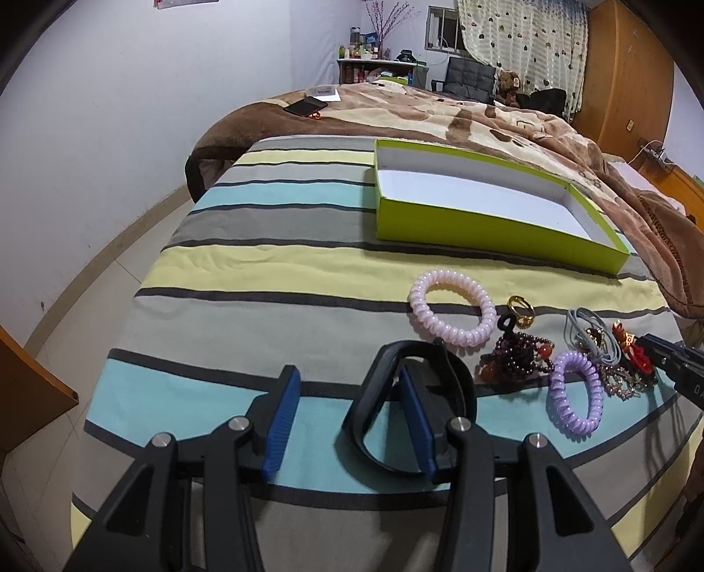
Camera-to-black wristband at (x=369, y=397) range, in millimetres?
106mm or so.

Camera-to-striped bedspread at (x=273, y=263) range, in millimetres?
172mm or so.

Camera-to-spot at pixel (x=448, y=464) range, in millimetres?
65mm or so.

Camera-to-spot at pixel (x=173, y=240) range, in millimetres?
190mm or so.

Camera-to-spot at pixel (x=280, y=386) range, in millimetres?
100mm or so.

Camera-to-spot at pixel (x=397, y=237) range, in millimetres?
186mm or so.

